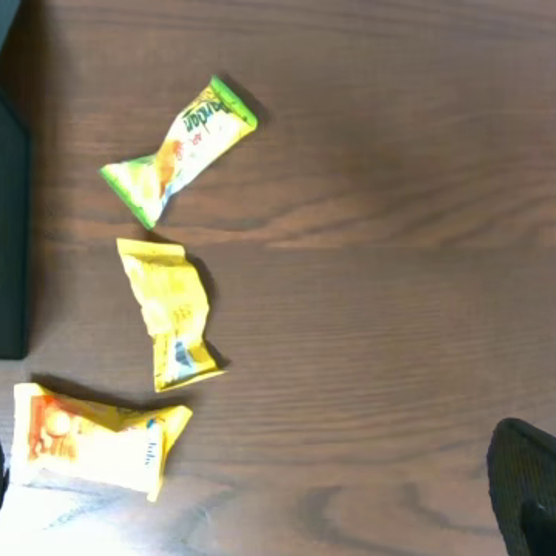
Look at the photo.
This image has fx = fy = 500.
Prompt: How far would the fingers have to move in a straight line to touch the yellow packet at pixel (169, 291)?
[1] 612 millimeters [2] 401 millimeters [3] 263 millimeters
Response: [3] 263 millimeters

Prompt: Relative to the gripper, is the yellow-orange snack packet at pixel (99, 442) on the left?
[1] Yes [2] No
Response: [1] Yes

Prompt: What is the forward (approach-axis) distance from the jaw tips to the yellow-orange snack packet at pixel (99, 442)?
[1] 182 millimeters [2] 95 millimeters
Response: [1] 182 millimeters

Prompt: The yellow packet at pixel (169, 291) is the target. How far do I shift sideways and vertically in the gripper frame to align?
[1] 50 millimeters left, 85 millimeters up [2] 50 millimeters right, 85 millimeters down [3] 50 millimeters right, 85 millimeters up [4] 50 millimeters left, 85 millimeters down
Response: [4] 50 millimeters left, 85 millimeters down

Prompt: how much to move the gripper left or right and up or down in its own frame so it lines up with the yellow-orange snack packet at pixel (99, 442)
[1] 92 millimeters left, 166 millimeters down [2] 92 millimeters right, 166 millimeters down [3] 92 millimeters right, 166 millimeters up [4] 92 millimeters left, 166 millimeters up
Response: [1] 92 millimeters left, 166 millimeters down

